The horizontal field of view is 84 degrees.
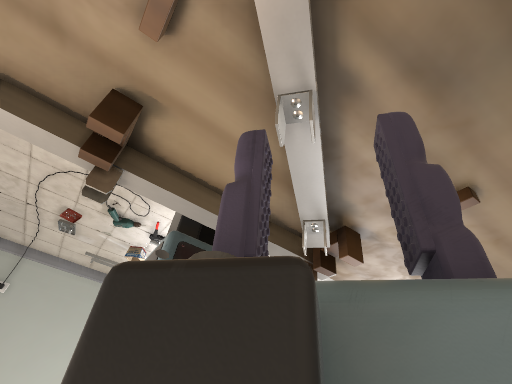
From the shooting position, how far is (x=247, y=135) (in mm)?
110

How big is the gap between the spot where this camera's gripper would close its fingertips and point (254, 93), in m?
0.097

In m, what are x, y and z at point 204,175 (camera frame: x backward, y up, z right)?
(-0.272, 0.016, -0.050)

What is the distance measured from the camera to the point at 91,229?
2.235 meters

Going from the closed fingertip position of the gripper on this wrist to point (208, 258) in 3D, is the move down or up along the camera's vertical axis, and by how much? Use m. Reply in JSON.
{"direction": "down", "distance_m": 0.030}

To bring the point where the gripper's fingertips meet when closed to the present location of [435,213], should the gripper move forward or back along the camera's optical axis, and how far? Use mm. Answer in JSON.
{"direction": "back", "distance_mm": 44}

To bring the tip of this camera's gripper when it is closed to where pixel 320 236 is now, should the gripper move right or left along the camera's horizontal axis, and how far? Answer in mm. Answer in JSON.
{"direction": "right", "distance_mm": 58}

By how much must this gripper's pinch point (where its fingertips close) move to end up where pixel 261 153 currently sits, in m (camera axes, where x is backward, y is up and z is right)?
(0.014, -0.006, -0.004)

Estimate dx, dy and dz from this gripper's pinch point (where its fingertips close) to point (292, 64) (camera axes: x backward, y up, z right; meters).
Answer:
(-0.039, 0.050, 0.014)

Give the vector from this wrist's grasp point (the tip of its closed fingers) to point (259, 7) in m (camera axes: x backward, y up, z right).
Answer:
(-0.020, 0.069, -0.004)

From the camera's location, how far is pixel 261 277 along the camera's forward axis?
0.036 meters

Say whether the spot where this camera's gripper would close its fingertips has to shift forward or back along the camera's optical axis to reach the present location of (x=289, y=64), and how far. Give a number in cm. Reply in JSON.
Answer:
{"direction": "forward", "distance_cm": 3.9}

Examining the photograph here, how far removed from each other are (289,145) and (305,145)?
0.011 m

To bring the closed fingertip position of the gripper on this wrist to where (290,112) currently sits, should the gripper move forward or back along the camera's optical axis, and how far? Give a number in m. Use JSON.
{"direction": "forward", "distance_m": 0.060}

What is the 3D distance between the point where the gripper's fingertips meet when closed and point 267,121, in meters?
0.105

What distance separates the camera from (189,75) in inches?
7.71

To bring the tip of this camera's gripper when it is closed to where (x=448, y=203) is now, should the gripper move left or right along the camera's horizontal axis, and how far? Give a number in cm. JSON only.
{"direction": "right", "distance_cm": 4.4}

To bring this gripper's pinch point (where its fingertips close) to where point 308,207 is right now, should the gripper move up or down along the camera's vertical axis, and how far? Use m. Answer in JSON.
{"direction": "down", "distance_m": 0.034}

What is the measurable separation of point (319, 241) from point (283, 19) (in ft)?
0.682
